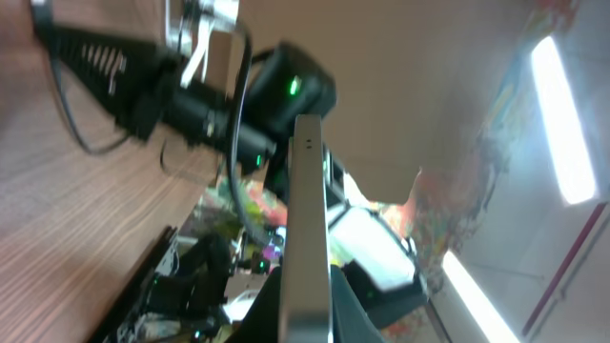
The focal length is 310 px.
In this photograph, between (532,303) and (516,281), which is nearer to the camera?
(532,303)

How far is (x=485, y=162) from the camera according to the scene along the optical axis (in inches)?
103.82

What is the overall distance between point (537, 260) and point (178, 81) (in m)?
3.021

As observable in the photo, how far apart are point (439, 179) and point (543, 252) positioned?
3.071 ft

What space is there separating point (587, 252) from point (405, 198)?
1955 mm

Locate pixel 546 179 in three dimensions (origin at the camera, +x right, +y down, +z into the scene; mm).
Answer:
(1944, 59, 2467)

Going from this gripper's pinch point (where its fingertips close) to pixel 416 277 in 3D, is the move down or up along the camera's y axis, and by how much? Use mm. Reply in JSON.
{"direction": "down", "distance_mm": 104}

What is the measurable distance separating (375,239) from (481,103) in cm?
76.1

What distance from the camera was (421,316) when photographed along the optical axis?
11.085 feet

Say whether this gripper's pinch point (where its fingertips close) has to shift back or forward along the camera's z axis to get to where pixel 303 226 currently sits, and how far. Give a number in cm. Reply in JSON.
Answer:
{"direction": "back", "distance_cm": 1.8}

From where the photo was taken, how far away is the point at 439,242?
9.747 feet

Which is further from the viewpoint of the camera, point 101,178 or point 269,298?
point 101,178

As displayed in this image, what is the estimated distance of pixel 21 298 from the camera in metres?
0.272

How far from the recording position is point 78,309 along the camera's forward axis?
36.3 centimetres

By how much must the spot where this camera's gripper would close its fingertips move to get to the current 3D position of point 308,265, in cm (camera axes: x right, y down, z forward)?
(0.2, -1.3, -2.7)

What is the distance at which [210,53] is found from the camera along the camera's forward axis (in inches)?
26.62

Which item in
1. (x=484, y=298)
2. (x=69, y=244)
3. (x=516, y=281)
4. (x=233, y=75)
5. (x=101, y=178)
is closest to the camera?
(x=69, y=244)

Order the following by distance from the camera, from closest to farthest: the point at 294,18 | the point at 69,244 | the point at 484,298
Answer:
the point at 69,244 → the point at 294,18 → the point at 484,298

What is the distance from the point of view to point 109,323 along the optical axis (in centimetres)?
42.7

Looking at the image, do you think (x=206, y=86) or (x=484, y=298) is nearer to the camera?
(x=206, y=86)

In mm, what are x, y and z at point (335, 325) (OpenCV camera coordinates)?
(6, 30, 60)

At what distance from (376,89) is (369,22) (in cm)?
17.9

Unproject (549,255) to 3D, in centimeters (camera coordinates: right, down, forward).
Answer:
(185.3, 63.5, 232.2)

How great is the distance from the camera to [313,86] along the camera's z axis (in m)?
0.253

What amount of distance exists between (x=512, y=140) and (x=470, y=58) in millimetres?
2103

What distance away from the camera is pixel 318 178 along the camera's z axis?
0.091 metres

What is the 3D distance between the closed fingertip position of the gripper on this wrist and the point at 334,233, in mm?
260
